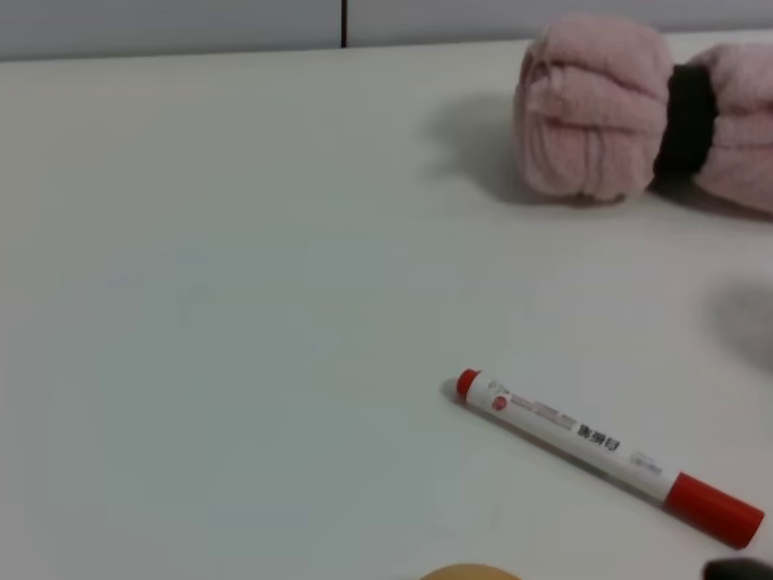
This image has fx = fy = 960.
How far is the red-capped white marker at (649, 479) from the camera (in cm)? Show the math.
Real size: about 14.5 cm
Edge pixels: (457, 382), (754, 533)
Size in pixels = sqrt((754 - 457)^2 + (533 - 382)^2) = 333 px
Depth = focal length * real size / size in pixels = 960 * 14.5 / 333 = 41.8 cm
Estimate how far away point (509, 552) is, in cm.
42.1
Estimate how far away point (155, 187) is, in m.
0.586
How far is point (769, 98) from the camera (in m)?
0.523
